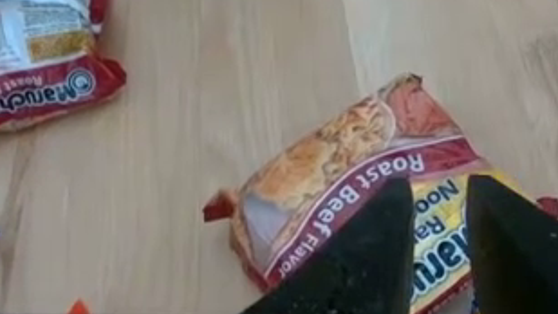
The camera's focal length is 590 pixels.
Looking at the point at (322, 132) and the point at (177, 96), the one further back is the point at (177, 96).
Looking through the camera, the point at (38, 80) is about 343 mm away.
The picture puts the point at (199, 307) at a depth of 294 mm.
From where the picture was taken, the point at (73, 74) is about 348 mm away.
Relative to the camera, the point at (383, 74) sits at a depth of 341 mm.
The camera sees the point at (82, 105) at a depth of 355 mm.
The segment joining the point at (383, 74) and the point at (73, 74) has a length of 176 mm.
